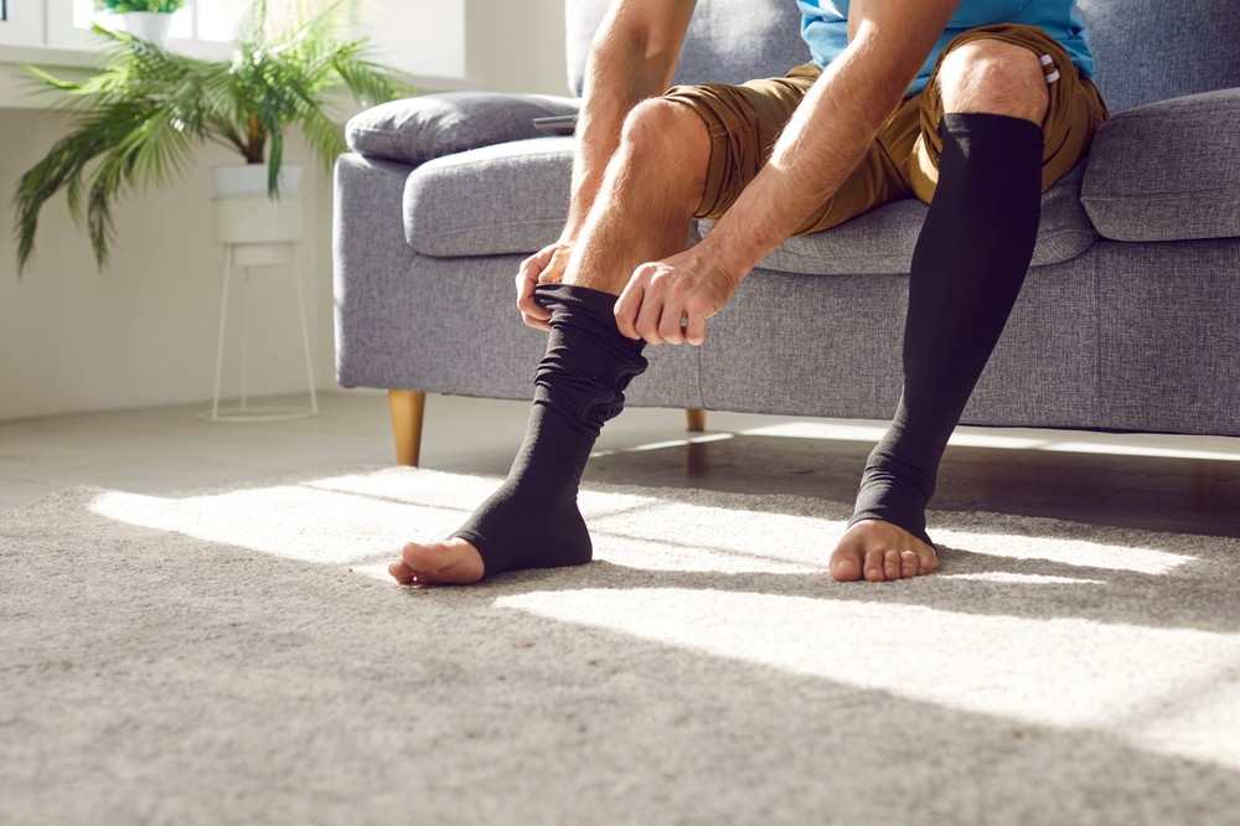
How far does the camera sit from the black knee-high sock at (955, 300)? 205 cm
delta depth the white plant pot at (257, 213) vs the spot at (809, 277)? 135 cm
What's the length of the vector from the black knee-high sock at (955, 300) to the spot at (513, 243)? 90 cm
Out of the white plant stand at (251, 251) and the spot at (513, 243), which is closer in? the spot at (513, 243)
how far is it the white plant stand at (251, 251) to the white plant pot at (257, 213) 9 cm
how far the spot at (190, 309) from the spot at (63, 311) 35 cm
Tell me the distance from the viewpoint to the spot at (190, 309). 438 cm
Need depth of the spot at (63, 311) from the camera. 411 cm
